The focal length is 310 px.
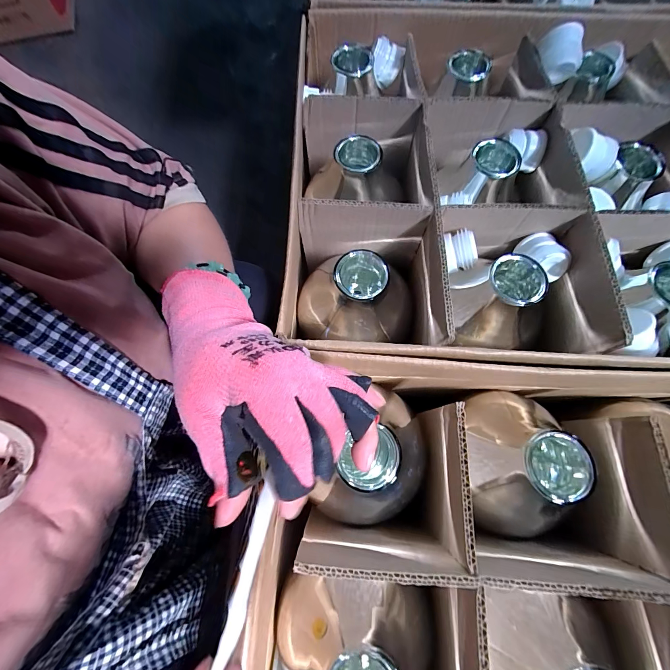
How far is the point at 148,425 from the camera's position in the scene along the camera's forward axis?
25.7cm

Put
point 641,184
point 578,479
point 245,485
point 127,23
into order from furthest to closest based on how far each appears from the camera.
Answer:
1. point 127,23
2. point 641,184
3. point 578,479
4. point 245,485

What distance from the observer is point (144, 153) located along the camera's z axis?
25.3 cm

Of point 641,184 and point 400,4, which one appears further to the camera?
point 400,4

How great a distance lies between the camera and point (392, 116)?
0.362 metres

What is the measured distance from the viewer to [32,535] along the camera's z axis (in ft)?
0.600

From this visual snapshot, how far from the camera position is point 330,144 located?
0.407 metres

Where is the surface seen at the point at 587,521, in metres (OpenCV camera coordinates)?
(0.269, 0.199, 0.336)

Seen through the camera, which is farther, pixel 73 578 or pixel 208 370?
pixel 73 578

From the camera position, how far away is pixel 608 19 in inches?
14.45

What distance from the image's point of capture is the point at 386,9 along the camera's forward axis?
0.402m

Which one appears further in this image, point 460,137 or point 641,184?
point 460,137

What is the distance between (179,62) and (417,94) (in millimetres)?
1000

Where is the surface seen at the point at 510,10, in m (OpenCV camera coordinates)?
(0.210, -0.389, 0.377)

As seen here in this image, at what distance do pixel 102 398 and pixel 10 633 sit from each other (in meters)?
0.124

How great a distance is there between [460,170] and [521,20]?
21.6cm

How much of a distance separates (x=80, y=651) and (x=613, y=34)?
0.821m

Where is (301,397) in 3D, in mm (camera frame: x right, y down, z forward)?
(-16, 30, 152)

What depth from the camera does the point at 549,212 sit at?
30.3cm

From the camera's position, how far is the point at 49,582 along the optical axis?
18.6 centimetres

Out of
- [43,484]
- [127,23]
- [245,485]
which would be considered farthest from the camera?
[127,23]

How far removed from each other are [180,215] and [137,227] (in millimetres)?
35

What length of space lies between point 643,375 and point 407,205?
9.53 inches
